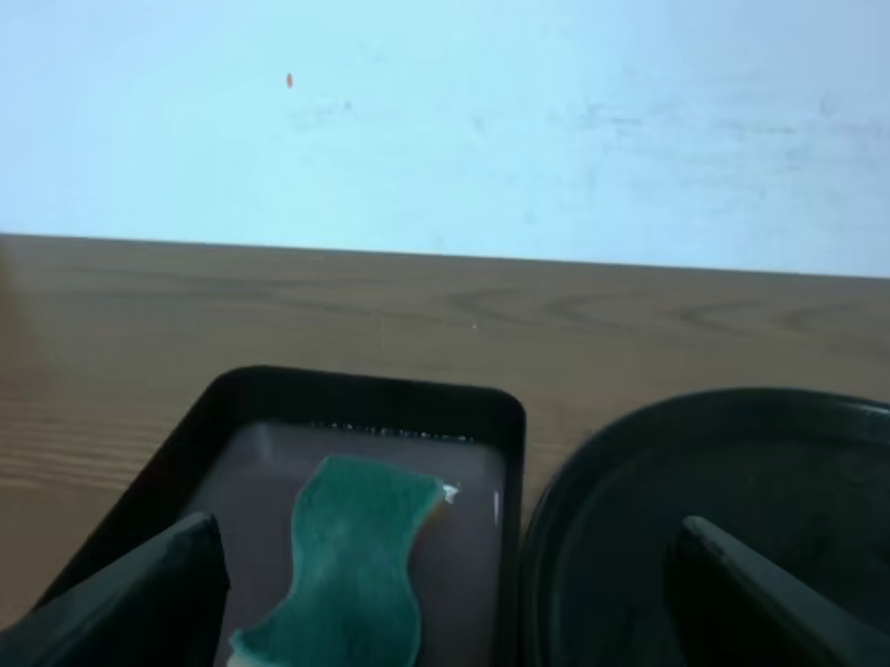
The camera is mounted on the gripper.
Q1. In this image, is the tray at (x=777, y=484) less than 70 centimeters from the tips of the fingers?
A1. yes

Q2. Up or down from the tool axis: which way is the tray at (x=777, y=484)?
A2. down

